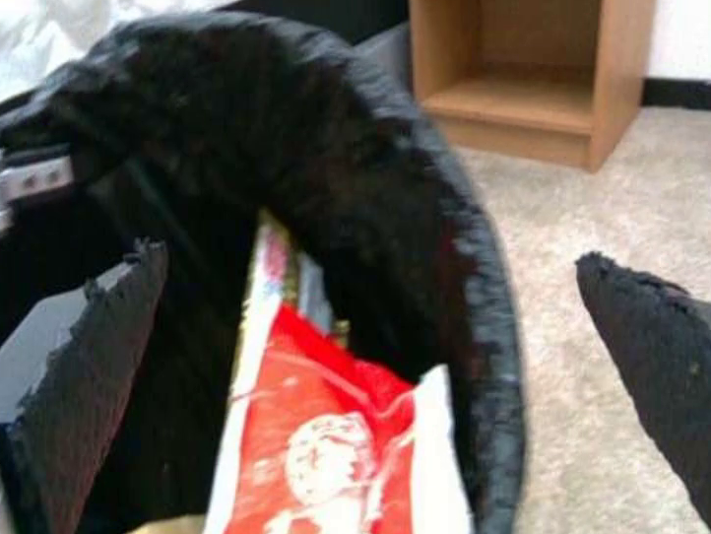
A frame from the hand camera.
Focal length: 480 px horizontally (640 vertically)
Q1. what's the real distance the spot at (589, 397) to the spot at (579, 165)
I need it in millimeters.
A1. 499

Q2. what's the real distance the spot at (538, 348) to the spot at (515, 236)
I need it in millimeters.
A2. 226

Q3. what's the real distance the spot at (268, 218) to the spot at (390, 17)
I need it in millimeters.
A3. 945

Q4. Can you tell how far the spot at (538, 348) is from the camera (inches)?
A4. 24.3

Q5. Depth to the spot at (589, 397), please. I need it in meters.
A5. 0.552

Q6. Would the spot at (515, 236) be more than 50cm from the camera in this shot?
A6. Yes.

